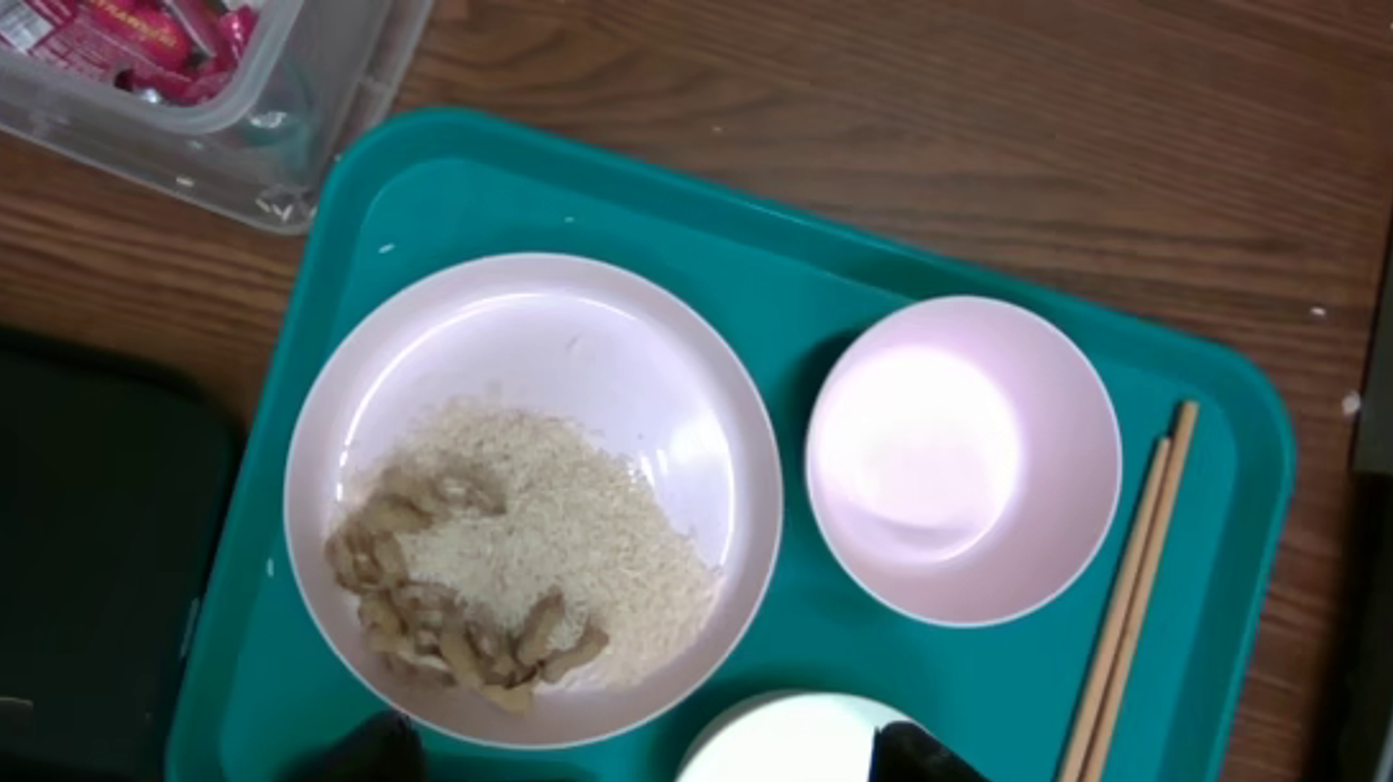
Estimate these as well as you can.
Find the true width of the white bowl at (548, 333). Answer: 18.6 cm.
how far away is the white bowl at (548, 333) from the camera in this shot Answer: 32.6 cm.
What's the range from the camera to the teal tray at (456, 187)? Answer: 32.8 cm.
